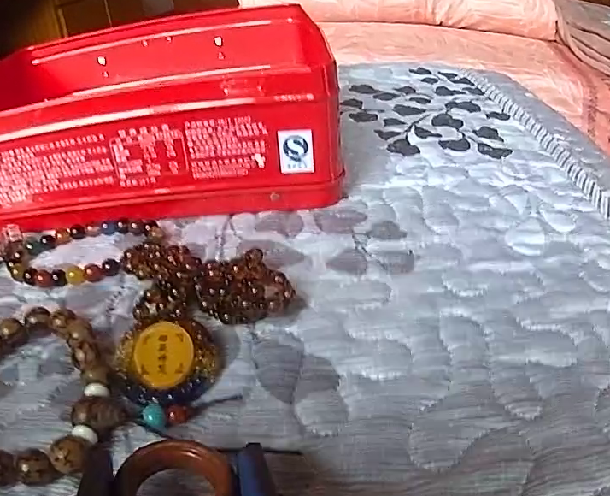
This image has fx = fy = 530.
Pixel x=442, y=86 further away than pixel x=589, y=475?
yes

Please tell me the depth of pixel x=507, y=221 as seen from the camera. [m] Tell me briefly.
The depth is 0.240 metres.

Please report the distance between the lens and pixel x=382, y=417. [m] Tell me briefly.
About 0.149 metres.

